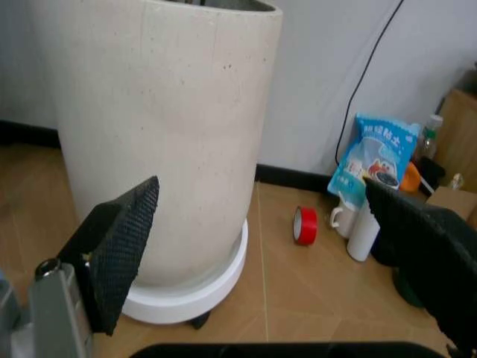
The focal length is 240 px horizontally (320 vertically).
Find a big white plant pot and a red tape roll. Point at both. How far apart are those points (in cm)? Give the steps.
Big white plant pot: at (165, 134), depth: about 32.8 cm
Red tape roll: at (303, 224), depth: about 75.4 cm
Difference across the image: about 34.3 cm
Depth difference = 75.4 - 32.8 = 42.6 cm
Distance = sqrt(difference across the image^2 + depth difference^2) = sqrt(34.3^2 + 42.6^2) = 54.7 cm
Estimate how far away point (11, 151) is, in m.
0.903
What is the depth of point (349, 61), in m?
0.813
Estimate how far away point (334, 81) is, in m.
0.842
